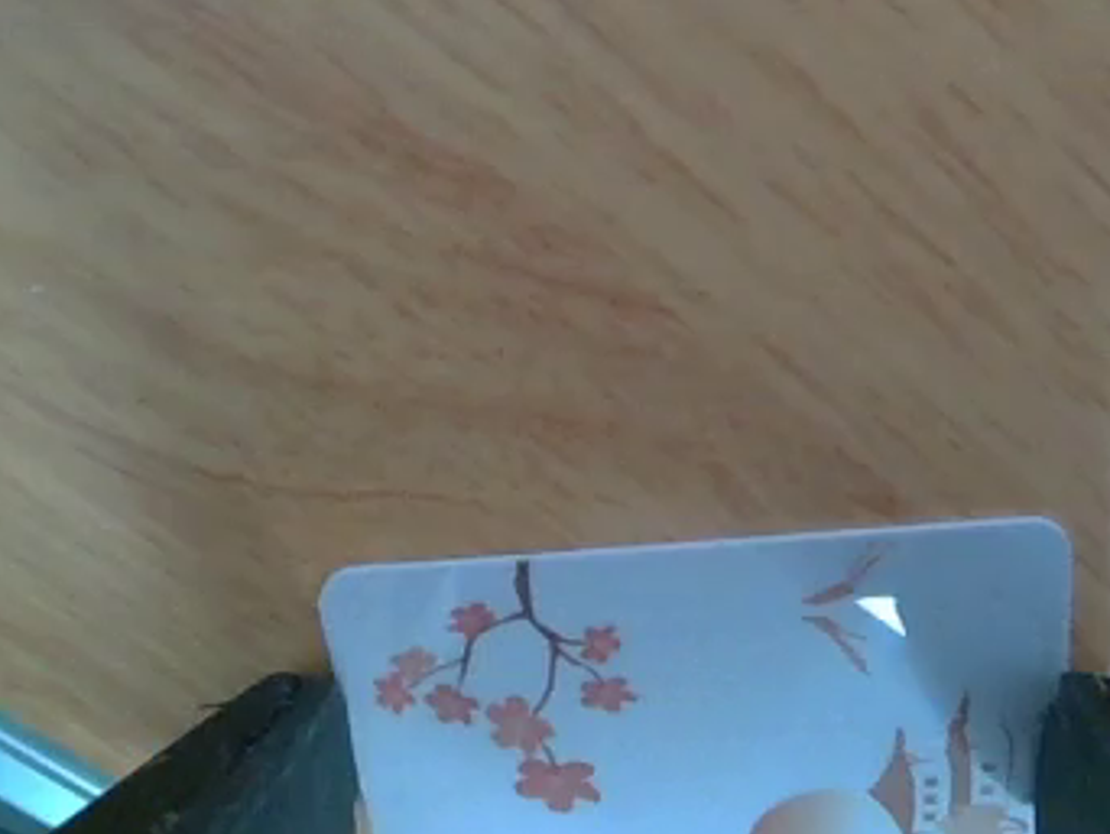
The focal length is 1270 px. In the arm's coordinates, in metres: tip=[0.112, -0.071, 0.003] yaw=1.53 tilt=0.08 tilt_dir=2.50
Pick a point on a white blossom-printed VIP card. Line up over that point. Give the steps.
White blossom-printed VIP card: pixel (702, 793)
Spot straight below the gripper: (696, 748)
Error right in the image ≈ 0.001 m
Error up in the image ≈ -0.004 m
Image right, in the arm's axes = (cos(yaw), sin(yaw)) = (cos(1.53), sin(1.53)) = (0.041, 0.999)
Image up, in the arm's axes = (-sin(yaw), cos(yaw)) = (-0.999, 0.041)
Move = error right * image right + error up * image up = 0.001 * (0.041, 0.999) + (-0.004) * (-0.999, 0.041) = (0.004, 0.001) m
Target = tip + move = (0.112, -0.071) + (0.004, 0.001) = (0.116, -0.070) m
Length of the move = sqrt(0.004^2 + 0.001^2) = 0.004 m
Lined up already (within 0.02 m)? 0.004 < 0.02, so yes
